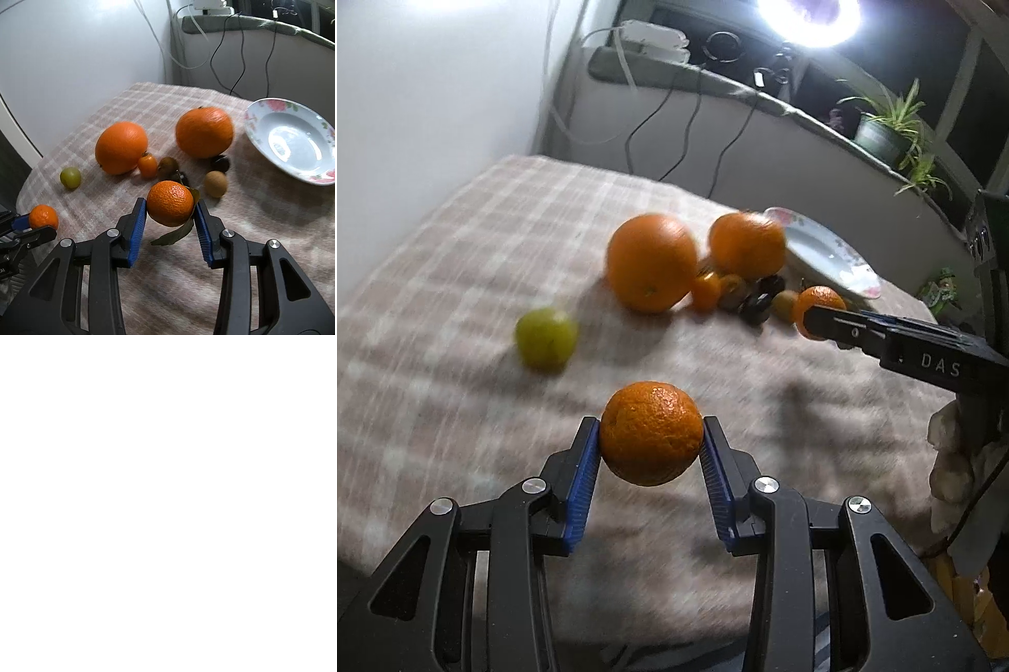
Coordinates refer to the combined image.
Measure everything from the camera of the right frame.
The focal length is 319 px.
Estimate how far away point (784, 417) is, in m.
0.189
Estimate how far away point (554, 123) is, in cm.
54.8
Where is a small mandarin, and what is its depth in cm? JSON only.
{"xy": [652, 431], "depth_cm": 10.0}
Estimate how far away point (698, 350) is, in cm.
20.9
